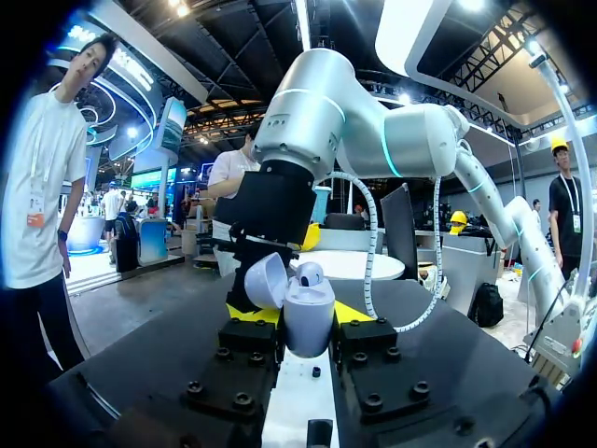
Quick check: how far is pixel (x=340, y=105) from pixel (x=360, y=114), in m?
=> 0.033 meters
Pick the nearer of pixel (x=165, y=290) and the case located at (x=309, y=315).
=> the case located at (x=309, y=315)
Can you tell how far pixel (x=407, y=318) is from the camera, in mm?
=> 359 millimeters
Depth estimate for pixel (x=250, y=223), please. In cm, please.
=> 18.4 centimeters
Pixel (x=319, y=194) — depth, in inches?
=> 56.1 inches
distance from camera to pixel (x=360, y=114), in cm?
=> 21.1 centimeters
